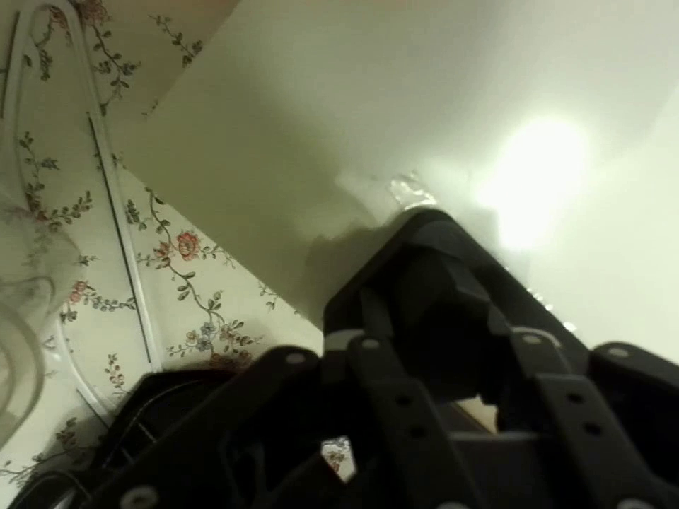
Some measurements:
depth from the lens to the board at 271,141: 17.9 cm
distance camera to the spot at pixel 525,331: 13.4 cm
